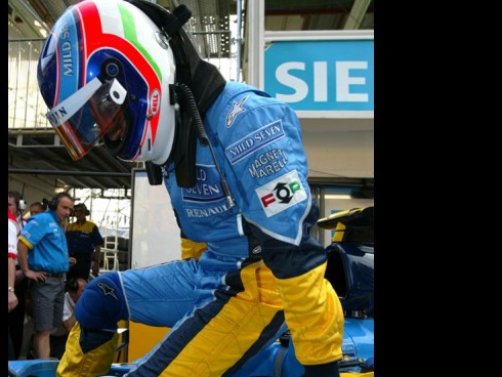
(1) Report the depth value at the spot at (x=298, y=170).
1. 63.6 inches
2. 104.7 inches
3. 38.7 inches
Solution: 3
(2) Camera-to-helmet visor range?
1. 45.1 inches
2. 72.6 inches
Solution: 1
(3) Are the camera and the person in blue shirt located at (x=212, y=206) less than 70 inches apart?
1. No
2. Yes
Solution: 2
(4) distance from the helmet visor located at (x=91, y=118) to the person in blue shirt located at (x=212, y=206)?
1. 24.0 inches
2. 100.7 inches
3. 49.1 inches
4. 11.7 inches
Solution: 4
